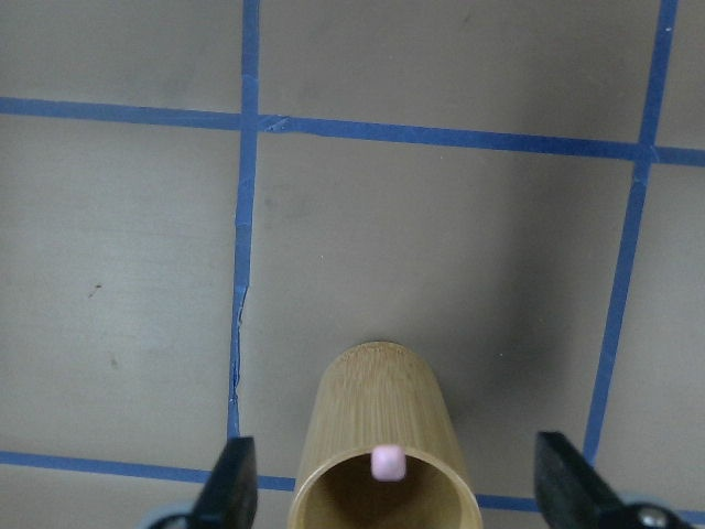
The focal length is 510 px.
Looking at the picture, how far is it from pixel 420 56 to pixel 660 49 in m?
0.137

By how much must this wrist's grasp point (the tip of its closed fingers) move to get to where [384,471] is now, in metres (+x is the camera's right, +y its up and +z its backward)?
(0.000, -0.023, -0.040)

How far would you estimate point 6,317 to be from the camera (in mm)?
335

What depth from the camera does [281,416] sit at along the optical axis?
13.44 inches

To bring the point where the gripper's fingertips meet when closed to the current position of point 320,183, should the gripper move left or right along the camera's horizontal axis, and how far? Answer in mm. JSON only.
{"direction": "left", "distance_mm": 33}

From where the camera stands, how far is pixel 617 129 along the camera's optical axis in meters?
0.300

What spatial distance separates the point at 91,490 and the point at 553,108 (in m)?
0.394

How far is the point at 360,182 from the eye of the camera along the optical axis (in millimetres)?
310

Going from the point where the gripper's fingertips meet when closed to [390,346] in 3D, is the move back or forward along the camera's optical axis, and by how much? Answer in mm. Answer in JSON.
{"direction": "forward", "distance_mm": 161}

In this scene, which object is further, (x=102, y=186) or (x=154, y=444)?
(x=154, y=444)

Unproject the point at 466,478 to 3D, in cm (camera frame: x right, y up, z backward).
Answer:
(4.7, -9.0, -21.4)

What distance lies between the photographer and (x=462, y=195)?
0.310m

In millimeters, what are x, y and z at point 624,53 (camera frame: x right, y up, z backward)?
(154, 121, -292)

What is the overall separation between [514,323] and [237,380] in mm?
183

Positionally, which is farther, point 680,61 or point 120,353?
point 120,353

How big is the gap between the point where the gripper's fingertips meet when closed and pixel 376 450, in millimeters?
48

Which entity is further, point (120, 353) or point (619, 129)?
point (120, 353)

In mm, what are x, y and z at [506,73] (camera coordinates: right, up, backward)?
(87, 110, -296)

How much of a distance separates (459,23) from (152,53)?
0.179 metres

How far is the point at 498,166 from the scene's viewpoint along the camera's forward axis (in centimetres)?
30.6

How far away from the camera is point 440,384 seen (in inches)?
13.11

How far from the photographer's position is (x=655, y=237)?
1.019 feet

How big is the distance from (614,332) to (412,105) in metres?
0.189

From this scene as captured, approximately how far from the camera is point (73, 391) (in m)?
0.343

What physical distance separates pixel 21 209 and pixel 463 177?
0.902ft
